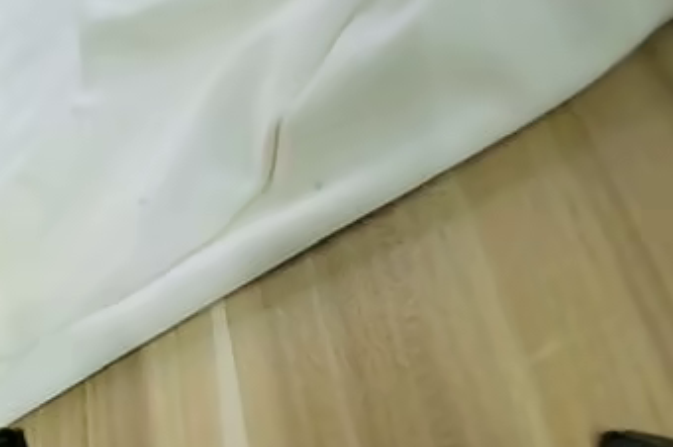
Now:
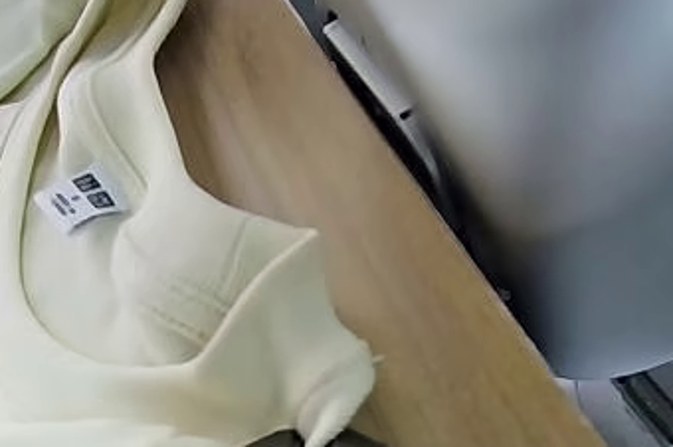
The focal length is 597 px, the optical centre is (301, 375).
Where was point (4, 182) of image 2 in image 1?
out of view
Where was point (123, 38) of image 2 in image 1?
out of view
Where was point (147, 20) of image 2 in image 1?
out of view
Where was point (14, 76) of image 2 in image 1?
out of view
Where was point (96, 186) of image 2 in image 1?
out of view
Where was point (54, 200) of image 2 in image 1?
out of view
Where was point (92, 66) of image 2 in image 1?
out of view
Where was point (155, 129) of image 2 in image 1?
out of view
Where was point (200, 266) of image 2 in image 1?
out of view
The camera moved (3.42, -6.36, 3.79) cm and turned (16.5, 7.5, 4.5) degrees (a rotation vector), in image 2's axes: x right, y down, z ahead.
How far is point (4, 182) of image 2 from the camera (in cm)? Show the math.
Same point in image 1: out of view, so can't triangulate
Depth by eye: about 18.1 cm
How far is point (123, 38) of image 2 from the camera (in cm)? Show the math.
Same point in image 1: out of view, so can't triangulate
Depth by eye: about 18.4 cm
